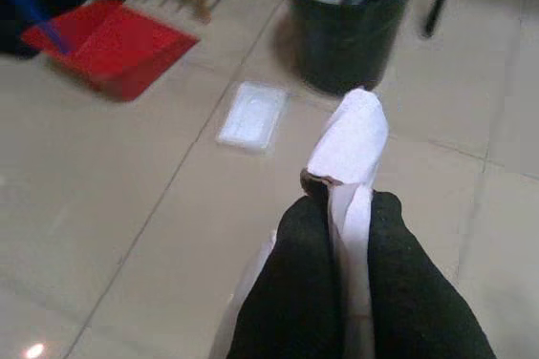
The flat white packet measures 0.11 m across.
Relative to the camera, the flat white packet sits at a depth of 0.85 m.
